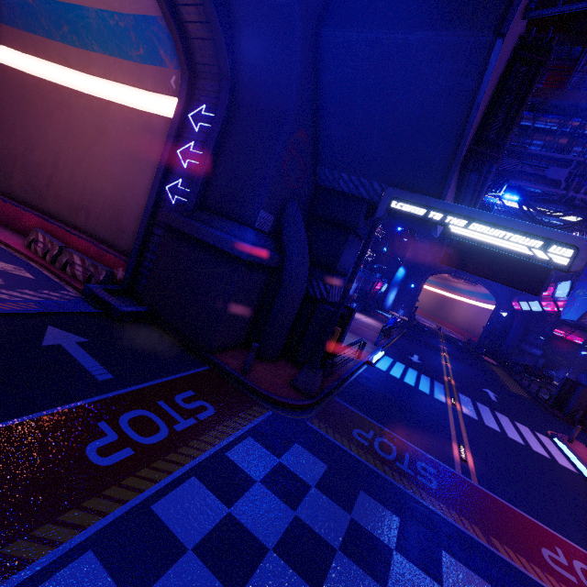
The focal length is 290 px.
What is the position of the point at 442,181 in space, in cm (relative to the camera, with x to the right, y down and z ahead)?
(480, -362, 946)

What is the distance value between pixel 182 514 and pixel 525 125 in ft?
89.2

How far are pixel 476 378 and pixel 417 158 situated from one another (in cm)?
2307

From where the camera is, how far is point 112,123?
13.7 metres

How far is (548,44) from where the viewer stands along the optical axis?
8.52 m

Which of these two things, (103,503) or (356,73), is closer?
(103,503)

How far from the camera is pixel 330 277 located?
12.3 m

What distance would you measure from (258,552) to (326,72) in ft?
40.1

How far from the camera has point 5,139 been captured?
15.4 meters

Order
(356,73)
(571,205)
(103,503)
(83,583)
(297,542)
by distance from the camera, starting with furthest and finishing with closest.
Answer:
1. (571,205)
2. (356,73)
3. (297,542)
4. (103,503)
5. (83,583)

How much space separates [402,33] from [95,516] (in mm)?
12112

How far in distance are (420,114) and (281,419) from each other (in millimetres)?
9756

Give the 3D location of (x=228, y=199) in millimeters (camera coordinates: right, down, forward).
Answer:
(-2296, -3338, 10422)

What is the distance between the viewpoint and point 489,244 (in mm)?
8031

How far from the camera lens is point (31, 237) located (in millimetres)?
13367

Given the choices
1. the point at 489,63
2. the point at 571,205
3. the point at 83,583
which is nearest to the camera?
the point at 83,583

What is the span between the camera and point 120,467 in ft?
16.7

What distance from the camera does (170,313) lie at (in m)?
10.9

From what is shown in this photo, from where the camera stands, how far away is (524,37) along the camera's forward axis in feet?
28.8

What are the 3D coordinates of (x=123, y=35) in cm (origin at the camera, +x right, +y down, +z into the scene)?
(-694, -1054, 1198)

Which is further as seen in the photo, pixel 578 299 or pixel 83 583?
pixel 578 299

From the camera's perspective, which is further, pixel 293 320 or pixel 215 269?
pixel 293 320

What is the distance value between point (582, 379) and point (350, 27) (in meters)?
31.9
